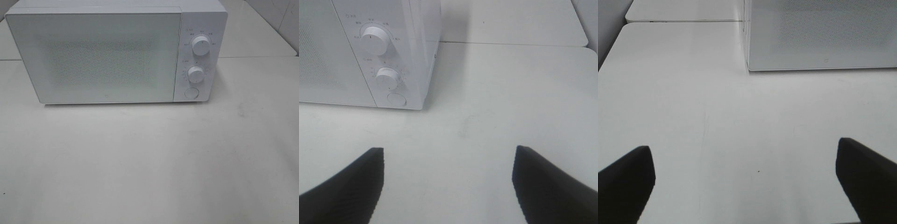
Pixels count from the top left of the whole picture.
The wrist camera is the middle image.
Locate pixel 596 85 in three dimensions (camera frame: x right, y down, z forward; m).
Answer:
(0.320, -0.039, 0.513)

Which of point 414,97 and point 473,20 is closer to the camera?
point 414,97

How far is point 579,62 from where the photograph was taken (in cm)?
56.2

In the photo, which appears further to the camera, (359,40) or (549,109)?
(549,109)

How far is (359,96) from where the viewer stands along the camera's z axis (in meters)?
0.44

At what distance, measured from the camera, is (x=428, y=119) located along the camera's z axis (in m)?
0.46

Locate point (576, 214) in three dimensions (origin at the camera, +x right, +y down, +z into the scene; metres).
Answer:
(0.037, 0.032, 0.068)

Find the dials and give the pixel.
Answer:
(375, 40)

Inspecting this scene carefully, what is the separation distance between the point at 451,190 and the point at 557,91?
1.018ft

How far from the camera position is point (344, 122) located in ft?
1.50

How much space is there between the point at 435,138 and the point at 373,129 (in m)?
0.12

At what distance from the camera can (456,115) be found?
0.46m

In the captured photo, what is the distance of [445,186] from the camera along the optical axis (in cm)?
36.9

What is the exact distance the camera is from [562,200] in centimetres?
7.6

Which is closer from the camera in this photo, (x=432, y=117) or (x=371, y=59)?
(x=371, y=59)

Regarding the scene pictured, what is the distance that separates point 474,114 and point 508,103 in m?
0.08

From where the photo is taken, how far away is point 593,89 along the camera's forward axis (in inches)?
19.86

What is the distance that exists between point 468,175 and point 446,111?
0.14 meters
